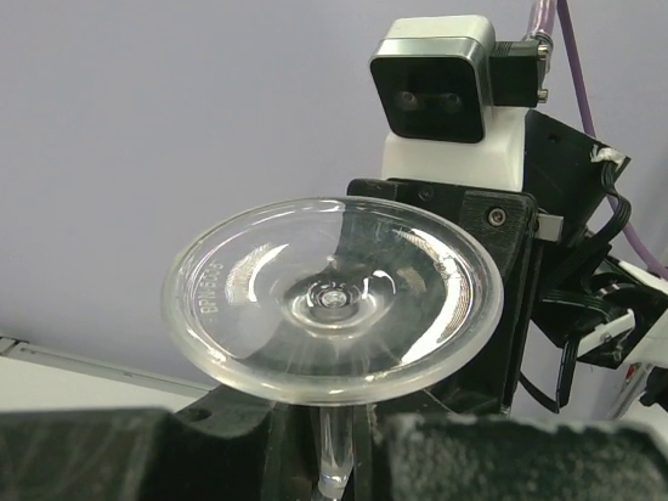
Point 354,148 from point 521,283, distance (millimetres)?
502mm
Point 177,119 from point 77,219, distance (millimetres)?
225mm
Point 646,192 from point 311,399, distance (millimetres)?
762mm
Which one is closer to the lens, point 177,119 or point 521,283, in this image?
point 521,283
Tell which is farther away: point 77,219 or point 265,429.
point 77,219
Find the distance between point 354,148 and the camera. Measure in millimetres.
642mm
